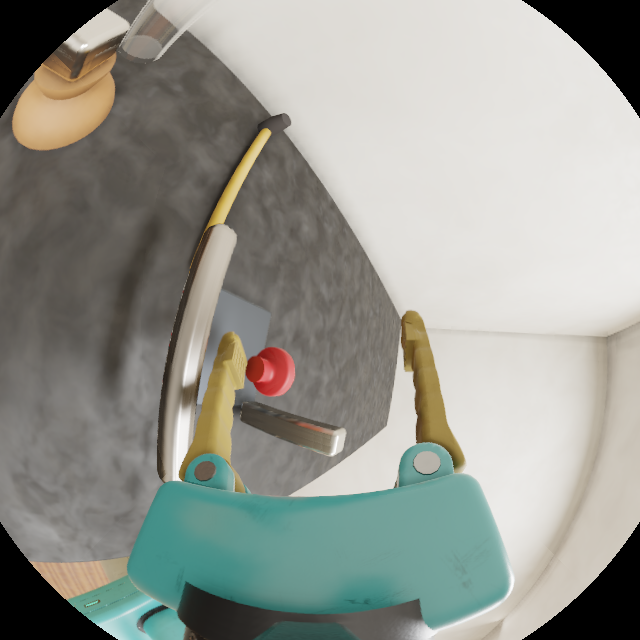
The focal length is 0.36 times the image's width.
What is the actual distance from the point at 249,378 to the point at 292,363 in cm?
3.9

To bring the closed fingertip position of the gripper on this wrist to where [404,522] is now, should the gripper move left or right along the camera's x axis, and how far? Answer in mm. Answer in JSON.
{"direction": "right", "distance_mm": 19}

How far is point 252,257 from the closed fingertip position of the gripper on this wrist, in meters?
0.167

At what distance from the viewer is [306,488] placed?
1.558 metres

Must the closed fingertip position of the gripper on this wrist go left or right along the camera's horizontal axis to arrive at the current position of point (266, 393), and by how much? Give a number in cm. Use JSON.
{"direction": "left", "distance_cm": 4.6}

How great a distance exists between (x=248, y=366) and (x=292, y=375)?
0.038 metres

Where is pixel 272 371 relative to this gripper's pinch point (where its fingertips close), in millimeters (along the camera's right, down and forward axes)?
(-40, 28, 7)

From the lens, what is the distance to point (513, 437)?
3.258 feet

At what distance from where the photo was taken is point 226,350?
6.02 inches

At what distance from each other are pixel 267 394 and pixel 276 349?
4.0 cm

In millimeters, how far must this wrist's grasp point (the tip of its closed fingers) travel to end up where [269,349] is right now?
51

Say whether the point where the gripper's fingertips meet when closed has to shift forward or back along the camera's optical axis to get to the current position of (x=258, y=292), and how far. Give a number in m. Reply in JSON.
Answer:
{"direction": "forward", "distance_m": 0.118}

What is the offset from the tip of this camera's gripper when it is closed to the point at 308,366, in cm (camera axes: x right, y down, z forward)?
(-2.1, 7.1, 23.8)

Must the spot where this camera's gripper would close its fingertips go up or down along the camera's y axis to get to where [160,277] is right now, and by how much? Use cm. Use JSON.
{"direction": "up", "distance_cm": 5.5}

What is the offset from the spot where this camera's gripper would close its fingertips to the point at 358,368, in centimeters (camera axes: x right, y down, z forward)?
(11.5, 13.0, 48.7)

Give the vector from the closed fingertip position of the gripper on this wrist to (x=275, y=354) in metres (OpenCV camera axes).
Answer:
(-0.038, 0.015, 0.015)

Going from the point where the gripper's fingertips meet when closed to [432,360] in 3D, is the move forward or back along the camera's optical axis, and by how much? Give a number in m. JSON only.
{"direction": "back", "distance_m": 0.065}

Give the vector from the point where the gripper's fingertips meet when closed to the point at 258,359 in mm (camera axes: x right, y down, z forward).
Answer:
(-50, 17, 2)

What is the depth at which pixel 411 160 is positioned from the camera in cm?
34.2

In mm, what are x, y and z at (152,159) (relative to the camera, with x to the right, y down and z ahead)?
(-163, -156, 139)
